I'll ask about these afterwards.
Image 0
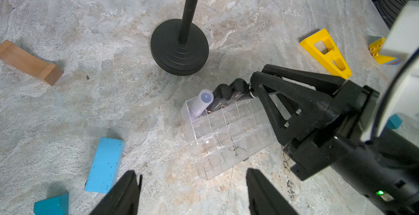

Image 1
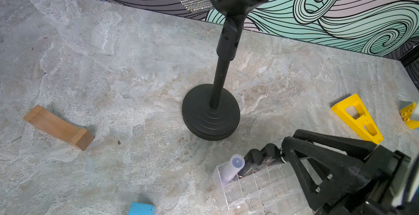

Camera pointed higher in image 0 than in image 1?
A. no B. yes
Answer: A
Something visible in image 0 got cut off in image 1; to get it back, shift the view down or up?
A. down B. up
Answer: A
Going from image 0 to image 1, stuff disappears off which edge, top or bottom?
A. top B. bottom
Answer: B
